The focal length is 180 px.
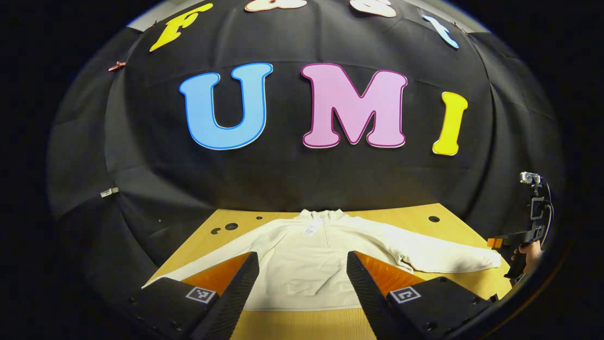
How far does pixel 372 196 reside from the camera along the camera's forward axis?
0.639m

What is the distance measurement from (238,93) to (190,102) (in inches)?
7.62

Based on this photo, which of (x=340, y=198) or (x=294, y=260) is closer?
(x=294, y=260)

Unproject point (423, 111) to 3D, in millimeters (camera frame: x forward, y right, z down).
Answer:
(483, 438, -249)

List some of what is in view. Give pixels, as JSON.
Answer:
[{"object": "wooden table", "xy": [304, 331]}]

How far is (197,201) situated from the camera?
0.674m

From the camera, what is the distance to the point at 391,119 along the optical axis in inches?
19.70

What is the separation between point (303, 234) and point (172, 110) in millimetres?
720

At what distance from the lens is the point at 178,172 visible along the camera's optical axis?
600 millimetres

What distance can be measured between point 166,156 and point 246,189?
0.395 m

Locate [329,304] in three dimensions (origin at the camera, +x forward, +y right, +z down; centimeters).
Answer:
(26.3, 6.1, 32.9)

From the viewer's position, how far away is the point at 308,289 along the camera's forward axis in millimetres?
316

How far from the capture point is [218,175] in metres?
0.619

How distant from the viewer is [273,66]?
1.475 feet

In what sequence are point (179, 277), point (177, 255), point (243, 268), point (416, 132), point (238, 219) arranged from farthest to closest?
point (238, 219) → point (416, 132) → point (177, 255) → point (179, 277) → point (243, 268)

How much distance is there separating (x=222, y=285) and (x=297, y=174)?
0.539 m

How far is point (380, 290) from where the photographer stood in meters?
0.074

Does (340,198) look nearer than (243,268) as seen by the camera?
No
